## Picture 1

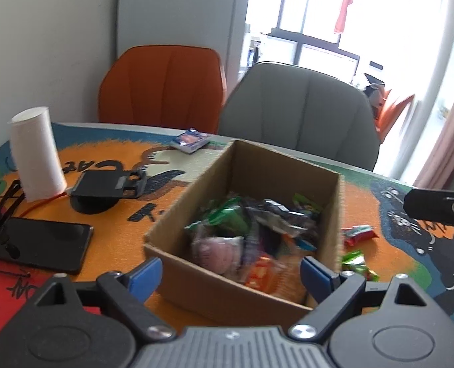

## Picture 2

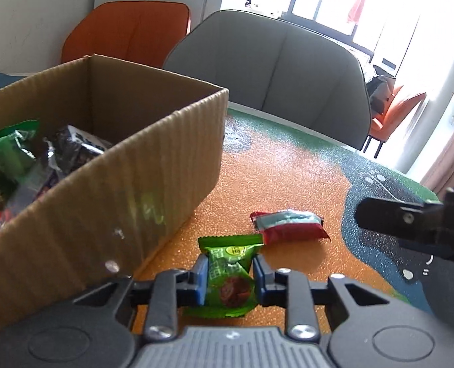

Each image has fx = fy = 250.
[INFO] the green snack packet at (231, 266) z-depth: 5 inches.
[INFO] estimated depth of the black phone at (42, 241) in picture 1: 10 inches.
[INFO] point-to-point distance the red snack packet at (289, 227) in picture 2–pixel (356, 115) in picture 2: 16 inches.
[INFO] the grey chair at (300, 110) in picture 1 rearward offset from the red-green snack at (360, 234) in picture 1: 13 inches.
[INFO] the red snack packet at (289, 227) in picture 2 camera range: 7 inches.
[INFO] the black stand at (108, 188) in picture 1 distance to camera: 13 inches.
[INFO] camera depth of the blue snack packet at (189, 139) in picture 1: 19 inches.
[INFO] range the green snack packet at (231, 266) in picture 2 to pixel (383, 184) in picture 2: 12 inches.
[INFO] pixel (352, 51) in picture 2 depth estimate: 92 inches.
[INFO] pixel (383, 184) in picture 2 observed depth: 12 inches.
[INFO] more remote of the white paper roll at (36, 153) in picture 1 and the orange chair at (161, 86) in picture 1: The orange chair.
